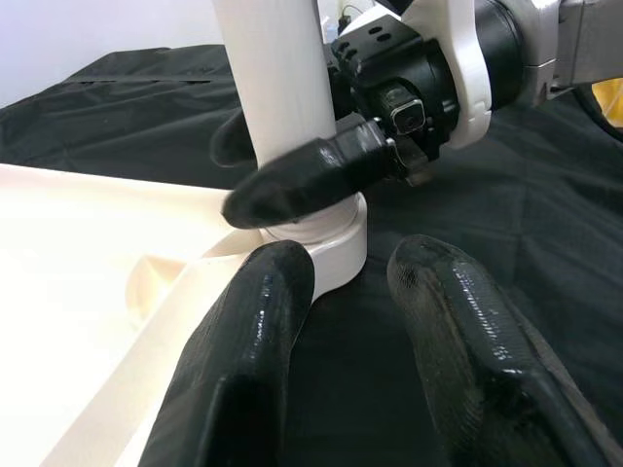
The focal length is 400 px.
From the camera's viewpoint, the closer of point (613, 232) and point (484, 409) is point (484, 409).
Relative to the camera, point (183, 377) sits at a depth of 61 millimeters.
Weighing point (415, 52) against point (451, 306) for camera distance, the nearer is point (451, 306).
As the crow flies, point (484, 409) to point (613, 232) is 193 millimeters.
Taking depth into account, point (466, 332) and point (183, 377) are 44 millimeters apart.
The image puts point (471, 50) at a depth of 138 millimeters.
Along the camera's viewing axis, point (466, 332) is 61 millimeters out.
The distance of point (451, 306) from point (415, 52) is about 112 millimeters.
